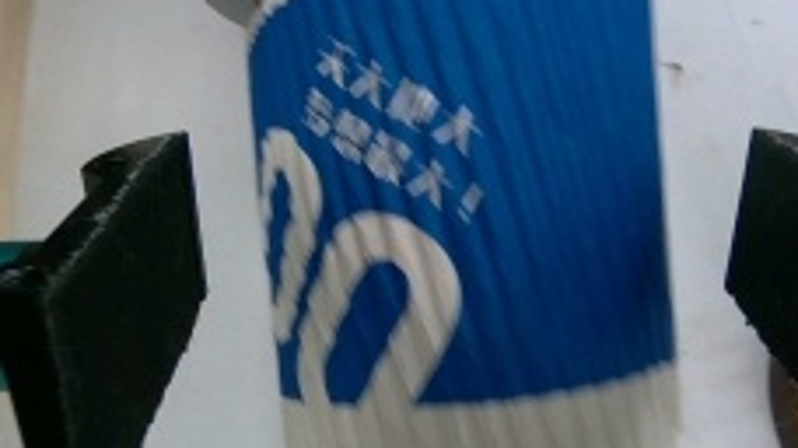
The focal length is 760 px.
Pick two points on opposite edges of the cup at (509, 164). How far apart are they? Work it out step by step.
Physical size ≈ 5.0 cm
Endpoints: (257, 175), (659, 158)
Apparent size = √((659 - 257)² + (175 - 158)²) = 402 px
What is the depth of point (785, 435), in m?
0.251
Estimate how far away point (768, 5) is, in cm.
35.7
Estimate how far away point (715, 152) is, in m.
0.309
